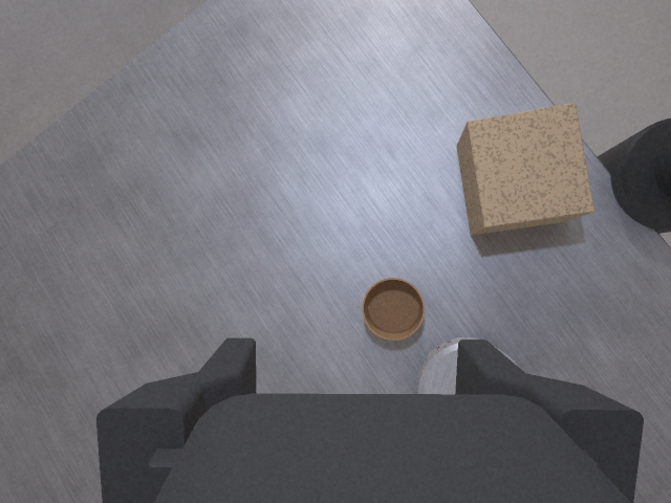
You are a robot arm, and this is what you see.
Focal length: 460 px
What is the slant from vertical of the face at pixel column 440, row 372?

Approx. 90 degrees

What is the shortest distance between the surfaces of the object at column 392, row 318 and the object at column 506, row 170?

Approx. 2.6 inches

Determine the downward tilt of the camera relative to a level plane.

Approx. 82 degrees

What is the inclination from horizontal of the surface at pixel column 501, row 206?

Approx. 0 degrees

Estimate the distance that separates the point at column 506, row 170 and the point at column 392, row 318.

Approx. 6.1 inches

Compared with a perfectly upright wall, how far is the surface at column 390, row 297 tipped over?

Approx. 90 degrees

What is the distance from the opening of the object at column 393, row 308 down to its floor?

Approx. 1.2 inches

